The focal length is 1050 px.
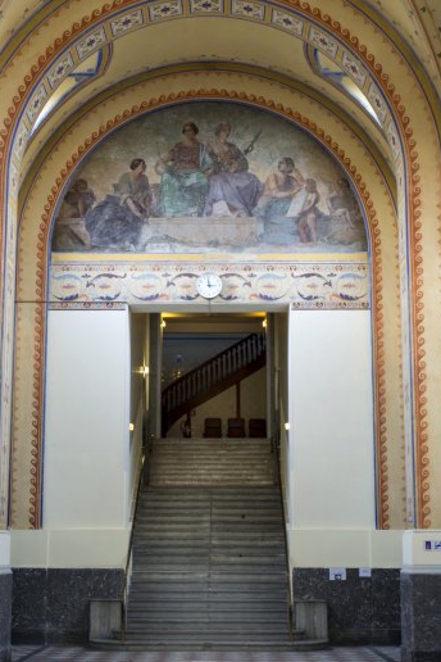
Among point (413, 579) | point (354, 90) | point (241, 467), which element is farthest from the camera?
point (241, 467)

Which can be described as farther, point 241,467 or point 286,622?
point 241,467

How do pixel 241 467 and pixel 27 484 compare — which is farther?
pixel 241 467

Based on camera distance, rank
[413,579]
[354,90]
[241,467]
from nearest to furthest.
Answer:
[413,579]
[354,90]
[241,467]

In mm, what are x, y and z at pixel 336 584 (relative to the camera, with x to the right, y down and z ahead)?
(1759, 3840, 15946)

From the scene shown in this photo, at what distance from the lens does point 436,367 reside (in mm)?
13565

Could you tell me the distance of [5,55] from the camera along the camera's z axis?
46.3ft

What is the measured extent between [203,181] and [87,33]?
352cm

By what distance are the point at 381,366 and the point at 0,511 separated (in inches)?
252

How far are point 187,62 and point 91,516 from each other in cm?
736

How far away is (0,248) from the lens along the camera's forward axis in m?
13.8

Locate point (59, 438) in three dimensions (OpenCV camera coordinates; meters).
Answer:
(-2.51, 1.67, 16.34)

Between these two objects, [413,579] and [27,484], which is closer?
[413,579]

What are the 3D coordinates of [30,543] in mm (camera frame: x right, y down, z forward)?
(-2898, 3230, 15941)

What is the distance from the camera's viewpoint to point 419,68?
14079 millimetres

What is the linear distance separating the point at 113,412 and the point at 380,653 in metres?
5.36

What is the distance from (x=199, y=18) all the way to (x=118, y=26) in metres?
1.27

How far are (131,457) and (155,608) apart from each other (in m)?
2.78

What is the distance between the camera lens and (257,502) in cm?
1965

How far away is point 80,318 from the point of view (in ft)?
54.7

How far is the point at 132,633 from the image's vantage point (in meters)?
15.7

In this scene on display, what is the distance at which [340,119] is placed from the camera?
17.1 meters

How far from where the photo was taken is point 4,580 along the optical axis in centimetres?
1307
